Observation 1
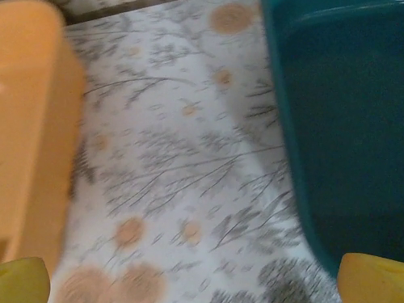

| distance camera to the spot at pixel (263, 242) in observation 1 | 21 cm |
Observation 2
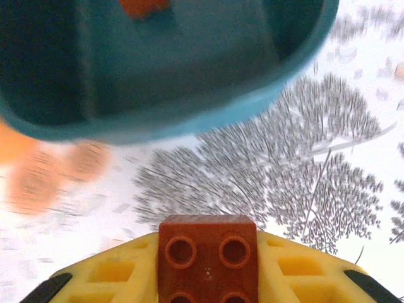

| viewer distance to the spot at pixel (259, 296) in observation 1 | 20 cm |
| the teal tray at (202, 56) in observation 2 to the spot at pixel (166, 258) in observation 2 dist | 13 cm |
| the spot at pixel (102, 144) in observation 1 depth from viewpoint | 26 cm |
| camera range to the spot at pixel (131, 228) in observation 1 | 23 cm |
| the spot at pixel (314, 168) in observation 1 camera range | 22 cm |
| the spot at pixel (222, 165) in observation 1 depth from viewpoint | 24 cm |
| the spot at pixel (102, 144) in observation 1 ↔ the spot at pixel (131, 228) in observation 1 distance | 8 cm |
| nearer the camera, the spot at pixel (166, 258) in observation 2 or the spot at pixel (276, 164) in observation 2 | the spot at pixel (166, 258) in observation 2 |
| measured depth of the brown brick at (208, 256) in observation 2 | 8 cm |
